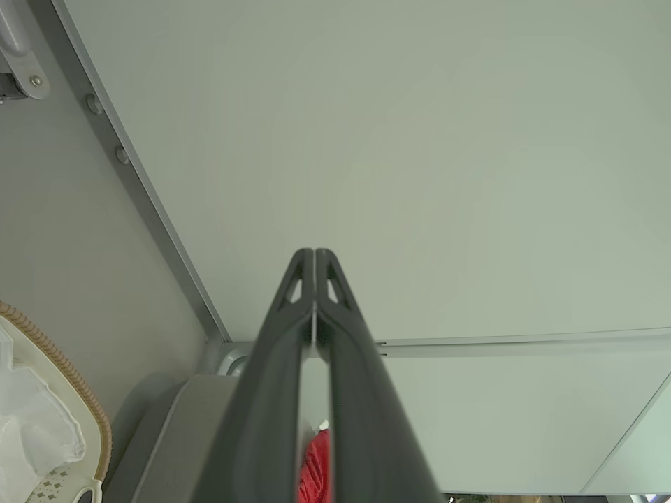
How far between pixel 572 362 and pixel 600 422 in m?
0.340

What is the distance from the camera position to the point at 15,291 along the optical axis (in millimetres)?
441

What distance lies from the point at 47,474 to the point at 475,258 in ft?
2.538

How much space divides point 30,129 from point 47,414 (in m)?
0.422

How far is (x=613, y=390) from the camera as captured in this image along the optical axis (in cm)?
94.8

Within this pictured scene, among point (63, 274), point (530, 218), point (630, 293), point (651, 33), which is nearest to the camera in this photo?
point (651, 33)

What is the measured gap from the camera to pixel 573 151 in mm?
555

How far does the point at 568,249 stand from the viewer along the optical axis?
67.6cm

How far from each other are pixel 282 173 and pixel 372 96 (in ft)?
0.673

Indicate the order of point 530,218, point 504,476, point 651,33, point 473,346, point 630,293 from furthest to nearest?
point 504,476 > point 473,346 > point 630,293 > point 530,218 > point 651,33

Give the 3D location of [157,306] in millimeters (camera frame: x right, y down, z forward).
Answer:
(-408, 126, 755)

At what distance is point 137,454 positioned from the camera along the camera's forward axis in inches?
22.13

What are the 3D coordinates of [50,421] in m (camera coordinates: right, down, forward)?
(-0.358, 0.217, 0.393)

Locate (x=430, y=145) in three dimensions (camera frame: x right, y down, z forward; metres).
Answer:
(0.159, -0.177, 0.571)

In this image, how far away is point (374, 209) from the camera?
0.659 meters

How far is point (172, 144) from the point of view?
59.0 cm

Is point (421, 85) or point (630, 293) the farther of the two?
point (630, 293)

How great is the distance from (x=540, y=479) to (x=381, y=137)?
146.2 cm

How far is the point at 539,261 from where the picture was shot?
70.3cm

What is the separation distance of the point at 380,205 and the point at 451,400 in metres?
0.698

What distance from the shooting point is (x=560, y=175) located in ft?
1.917

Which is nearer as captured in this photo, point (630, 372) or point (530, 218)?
point (530, 218)

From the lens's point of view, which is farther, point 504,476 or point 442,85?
point 504,476
